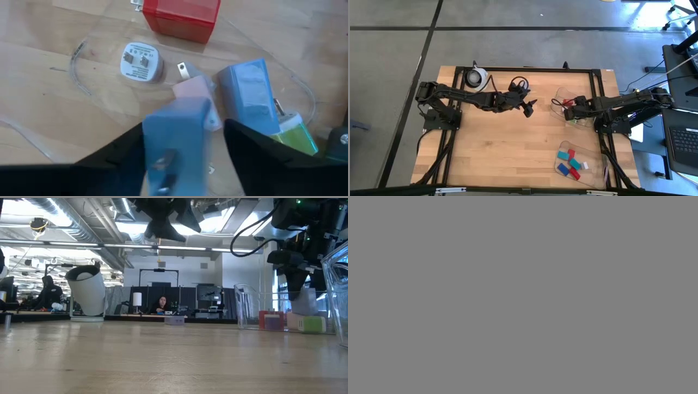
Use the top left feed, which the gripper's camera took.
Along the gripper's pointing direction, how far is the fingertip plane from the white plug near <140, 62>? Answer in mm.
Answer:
Estimated 44mm.
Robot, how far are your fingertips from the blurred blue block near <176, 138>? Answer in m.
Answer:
Roughly 0.032m.
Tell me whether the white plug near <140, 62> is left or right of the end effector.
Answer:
left
